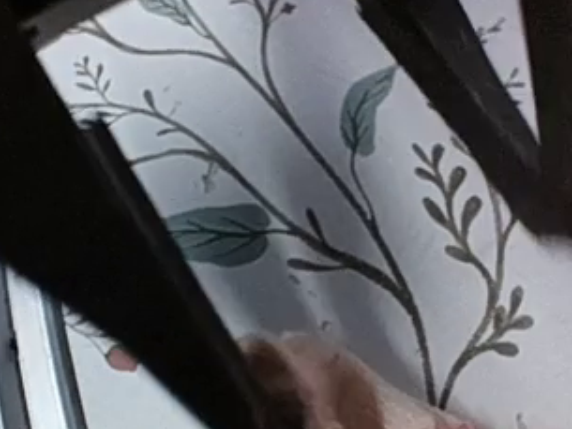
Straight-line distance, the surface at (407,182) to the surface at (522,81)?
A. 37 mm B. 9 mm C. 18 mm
A
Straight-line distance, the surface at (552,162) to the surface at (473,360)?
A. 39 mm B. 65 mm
A
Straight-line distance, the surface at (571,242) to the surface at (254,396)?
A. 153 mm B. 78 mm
B
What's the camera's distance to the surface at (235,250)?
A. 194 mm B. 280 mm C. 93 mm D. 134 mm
D
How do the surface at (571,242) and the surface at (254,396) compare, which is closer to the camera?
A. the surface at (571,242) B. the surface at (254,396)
B
